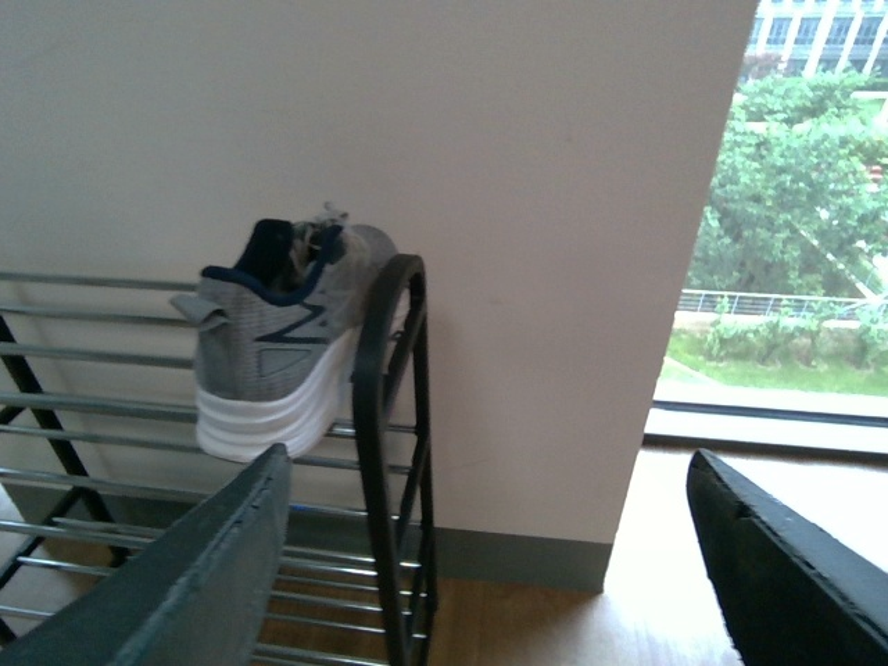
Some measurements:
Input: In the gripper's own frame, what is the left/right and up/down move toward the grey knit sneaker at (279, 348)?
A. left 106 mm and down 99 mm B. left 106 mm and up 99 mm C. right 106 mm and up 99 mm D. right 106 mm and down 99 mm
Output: A
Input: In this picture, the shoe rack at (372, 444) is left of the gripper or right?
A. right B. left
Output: B
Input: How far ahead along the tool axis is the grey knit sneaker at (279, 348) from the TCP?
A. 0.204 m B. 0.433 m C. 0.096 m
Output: A
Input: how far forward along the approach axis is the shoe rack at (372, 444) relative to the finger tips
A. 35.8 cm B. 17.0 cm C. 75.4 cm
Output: B
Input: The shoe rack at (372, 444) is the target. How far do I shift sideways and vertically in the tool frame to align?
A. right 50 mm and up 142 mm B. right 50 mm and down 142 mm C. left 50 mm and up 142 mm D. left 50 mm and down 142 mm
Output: D
